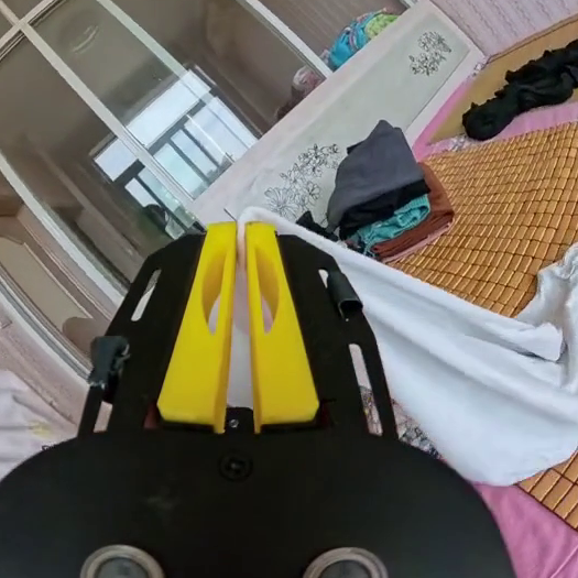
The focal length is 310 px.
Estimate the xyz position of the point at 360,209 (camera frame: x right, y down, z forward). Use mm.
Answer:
(172, -179, 704)

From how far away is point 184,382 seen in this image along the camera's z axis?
0.067 metres

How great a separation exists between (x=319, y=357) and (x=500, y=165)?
2.886 feet

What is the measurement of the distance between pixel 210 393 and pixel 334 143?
1.201 meters

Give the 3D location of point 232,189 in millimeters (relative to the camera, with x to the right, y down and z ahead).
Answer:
(-200, -356, 1059)

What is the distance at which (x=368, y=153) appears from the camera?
733 millimetres

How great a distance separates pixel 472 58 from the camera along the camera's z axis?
3.929 ft

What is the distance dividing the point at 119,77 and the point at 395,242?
4.209 ft

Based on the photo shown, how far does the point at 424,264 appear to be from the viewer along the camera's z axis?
68.8 centimetres

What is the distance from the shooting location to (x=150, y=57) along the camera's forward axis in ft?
3.265

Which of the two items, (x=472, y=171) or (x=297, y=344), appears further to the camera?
(x=472, y=171)

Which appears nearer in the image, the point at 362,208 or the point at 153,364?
the point at 153,364

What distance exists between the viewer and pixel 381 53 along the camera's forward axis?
109.9cm

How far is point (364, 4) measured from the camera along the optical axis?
4.268 feet

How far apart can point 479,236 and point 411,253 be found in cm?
18.2

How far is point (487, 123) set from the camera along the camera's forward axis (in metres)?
0.795

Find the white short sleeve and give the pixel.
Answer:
[511,364]

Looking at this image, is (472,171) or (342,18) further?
(342,18)
